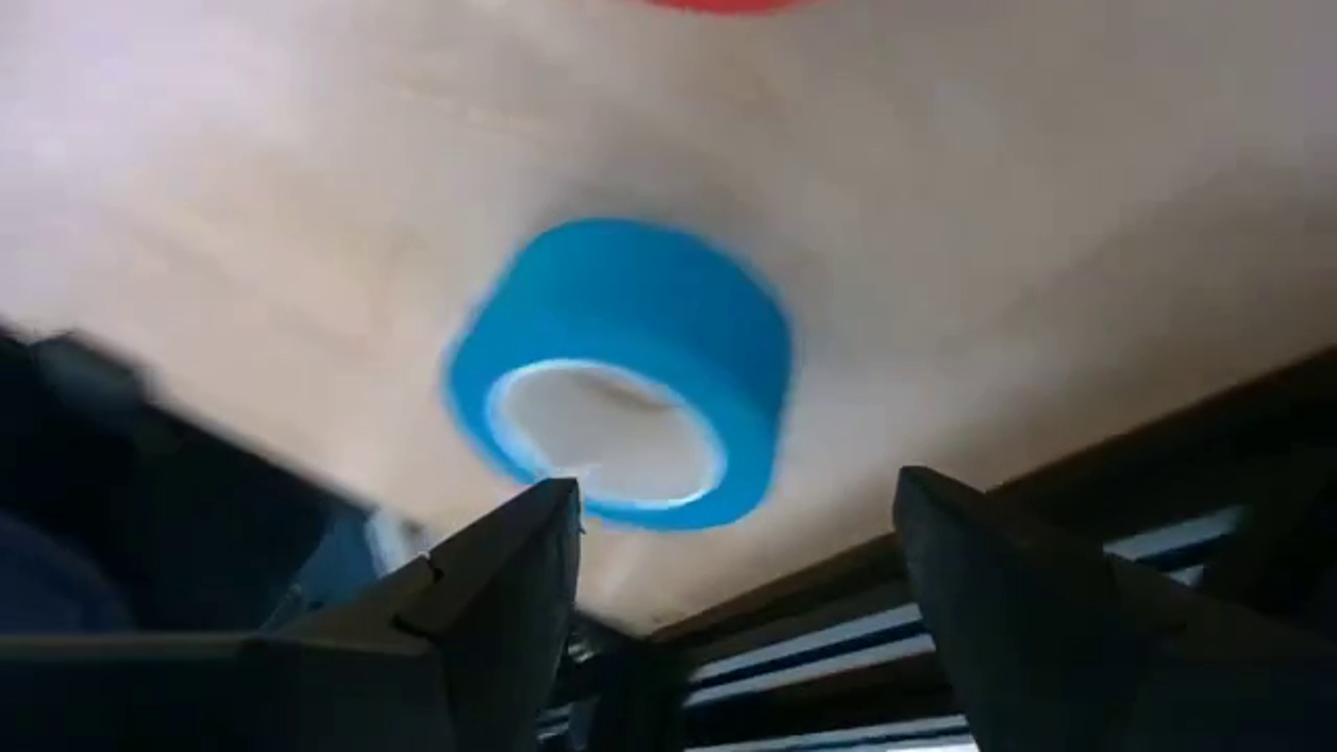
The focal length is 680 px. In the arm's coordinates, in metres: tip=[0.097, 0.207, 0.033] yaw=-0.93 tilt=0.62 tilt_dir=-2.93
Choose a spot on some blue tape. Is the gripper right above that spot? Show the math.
Blue tape: pixel (619, 293)
Where the gripper would land: (749, 446)
Error right in the picture ≈ -0.025 m
Error up in the picture ≈ 0.021 m
Picture right, in the arm's axes = (cos(yaw), sin(yaw)) = (cos(-0.93), sin(-0.93)) = (0.598, -0.802)
Picture up, in the arm's axes = (-sin(yaw), cos(yaw)) = (0.802, 0.598)
Move = error right × picture right + error up × picture up = -0.025 × (0.598, -0.802) + 0.021 × (0.802, 0.598) = (0.002, 0.033) m
Target = tip + move = (0.097, 0.207) + (0.002, 0.033) = (0.099, 0.240) m
Distance to move = √(0.002² + 0.033²) = 0.033 m
Lined up (within 0.02 m)? 0.033 ≥ 0.02, so no
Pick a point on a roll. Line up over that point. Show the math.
Roll: pixel (675, 362)
Where the gripper would land: (749, 446)
Error right in the picture ≈ -0.013 m
Error up in the picture ≈ 0.017 m
Picture right, in the arm's axes = (cos(yaw), sin(yaw)) = (cos(-0.93), sin(-0.93)) = (0.598, -0.802)
Picture up, in the arm's axes = (-sin(yaw), cos(yaw)) = (0.802, 0.598)
Move = error right × picture right + error up × picture up = -0.013 × (0.598, -0.802) + 0.017 × (0.802, 0.598) = (0.006, 0.021) m
Target = tip + move = (0.097, 0.207) + (0.006, 0.021) = (0.103, 0.228) m
Distance to move = √(0.006² + 0.021²) = 0.022 m
Lined up already (within 0.02 m)? 0.022 ≥ 0.02, so no
